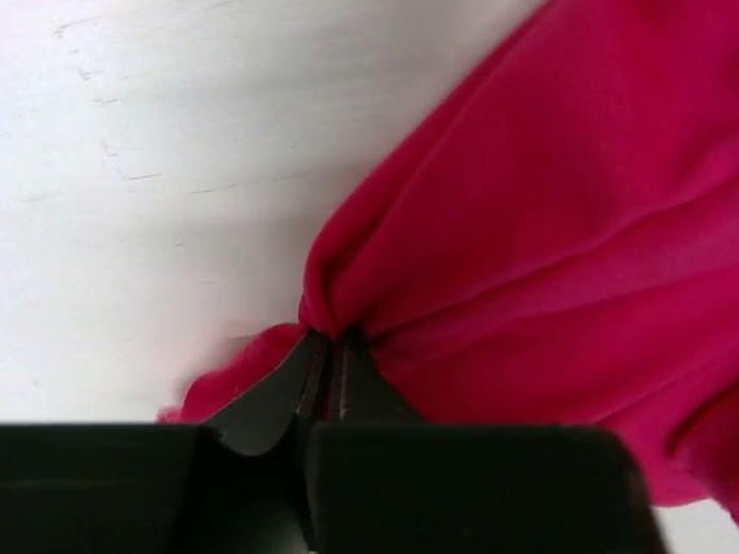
Going straight from the pink fabric located at column 573, row 225 to the point at column 297, row 220 covers 6.5 centimeters.
In this photo, of the point at column 309, row 25 and the point at column 83, row 324, the one closer to the camera is the point at column 309, row 25.
The image puts the pink fabric located at column 573, row 225 at a depth of 11.4 centimeters.
The actual distance between the point at column 309, row 25 and the point at column 83, row 324 is close to 11.9 centimeters.
The depth of the point at column 173, row 214 minus the depth of the point at column 584, row 173 comes out to 2.3 centimeters.
